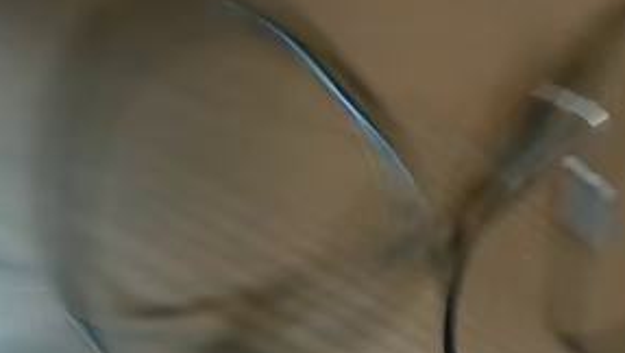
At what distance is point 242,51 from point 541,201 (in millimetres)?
146

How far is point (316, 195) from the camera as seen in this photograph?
24.6cm

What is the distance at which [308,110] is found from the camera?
9.13 inches

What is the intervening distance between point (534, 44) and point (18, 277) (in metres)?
0.192

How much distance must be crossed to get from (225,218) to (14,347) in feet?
0.263

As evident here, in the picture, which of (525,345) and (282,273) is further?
(525,345)

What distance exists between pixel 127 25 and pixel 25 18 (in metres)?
0.027

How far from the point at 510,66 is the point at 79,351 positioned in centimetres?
18.0

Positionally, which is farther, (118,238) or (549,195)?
(549,195)

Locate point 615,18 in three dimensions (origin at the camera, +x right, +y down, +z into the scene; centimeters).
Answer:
(11.1, -5.8, 27.1)

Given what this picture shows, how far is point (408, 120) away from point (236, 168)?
0.064 metres

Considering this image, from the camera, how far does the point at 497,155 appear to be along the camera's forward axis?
27.4 centimetres

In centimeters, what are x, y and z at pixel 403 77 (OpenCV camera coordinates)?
(3.0, -3.3, 24.2)

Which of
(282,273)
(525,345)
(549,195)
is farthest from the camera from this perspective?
(525,345)

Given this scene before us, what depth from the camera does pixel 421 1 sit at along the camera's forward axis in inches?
9.21

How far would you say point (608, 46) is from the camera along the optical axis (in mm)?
275

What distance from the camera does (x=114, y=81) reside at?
0.202 metres

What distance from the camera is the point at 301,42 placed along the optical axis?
0.727ft

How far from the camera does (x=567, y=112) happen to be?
28.0cm

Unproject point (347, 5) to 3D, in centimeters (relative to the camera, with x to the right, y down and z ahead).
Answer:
(1.0, -5.2, 22.4)

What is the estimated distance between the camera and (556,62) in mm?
267

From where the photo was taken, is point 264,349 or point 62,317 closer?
point 62,317

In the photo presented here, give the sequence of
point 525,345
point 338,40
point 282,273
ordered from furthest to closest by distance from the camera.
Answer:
1. point 525,345
2. point 282,273
3. point 338,40
